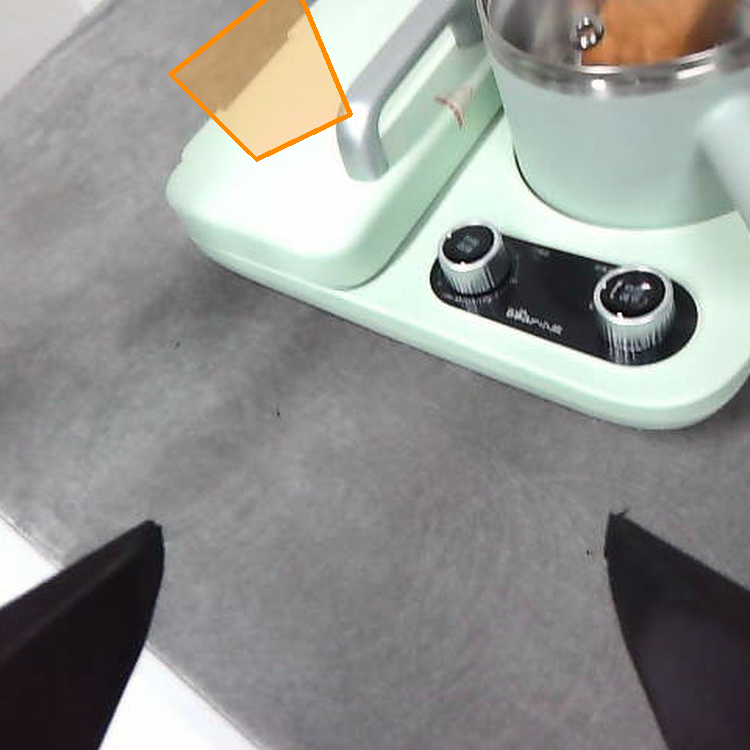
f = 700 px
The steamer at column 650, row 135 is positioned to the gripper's right.
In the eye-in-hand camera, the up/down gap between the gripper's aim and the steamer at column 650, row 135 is 5.8 centimetres up.
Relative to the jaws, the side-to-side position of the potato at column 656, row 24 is 11.8 centimetres to the right.
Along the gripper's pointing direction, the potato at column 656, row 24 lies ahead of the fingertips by 23.3 centimetres.
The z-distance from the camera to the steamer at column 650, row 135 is 29.9 centimetres.
